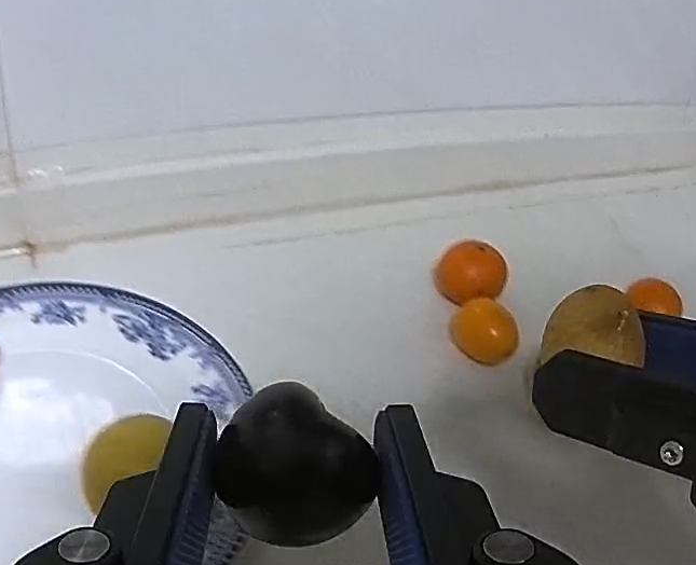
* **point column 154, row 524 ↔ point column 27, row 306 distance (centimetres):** 28.5
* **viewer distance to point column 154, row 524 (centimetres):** 8.5
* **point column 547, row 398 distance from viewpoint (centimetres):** 14.3
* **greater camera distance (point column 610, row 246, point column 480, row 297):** point column 610, row 246
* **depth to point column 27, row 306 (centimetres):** 32.9
